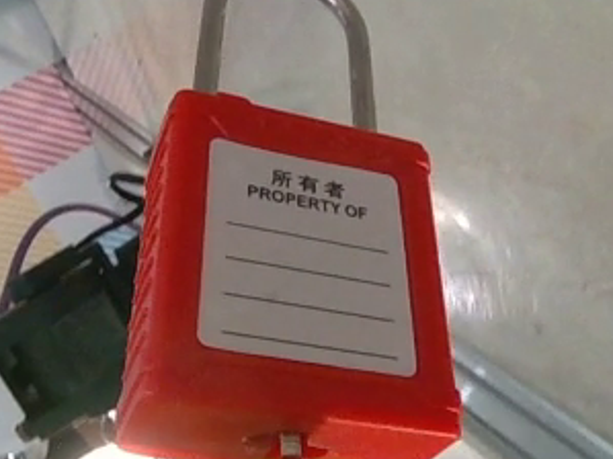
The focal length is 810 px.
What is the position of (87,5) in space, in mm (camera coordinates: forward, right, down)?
(486, -135, -138)

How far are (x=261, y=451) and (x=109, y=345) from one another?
341 mm

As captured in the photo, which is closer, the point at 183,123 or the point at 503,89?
the point at 183,123

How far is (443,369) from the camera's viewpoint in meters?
0.099

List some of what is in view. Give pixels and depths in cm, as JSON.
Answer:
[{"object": "padlock", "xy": [292, 291], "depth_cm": 9.7}]

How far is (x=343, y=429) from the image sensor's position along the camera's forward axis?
0.094m

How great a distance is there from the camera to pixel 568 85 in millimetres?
173

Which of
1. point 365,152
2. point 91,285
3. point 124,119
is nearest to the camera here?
point 365,152

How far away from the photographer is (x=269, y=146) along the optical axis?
0.357 ft

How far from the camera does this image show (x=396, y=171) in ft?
0.369

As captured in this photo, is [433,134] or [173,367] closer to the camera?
[173,367]

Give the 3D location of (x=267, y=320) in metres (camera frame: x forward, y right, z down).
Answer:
(0.095, -0.005, 0.011)

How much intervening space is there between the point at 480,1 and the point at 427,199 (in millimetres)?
87

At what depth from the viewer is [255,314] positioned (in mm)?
95

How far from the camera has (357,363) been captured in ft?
0.313

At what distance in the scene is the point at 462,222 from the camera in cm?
24.6

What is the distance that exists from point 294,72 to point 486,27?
11.2cm

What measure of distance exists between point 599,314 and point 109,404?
11.20 inches
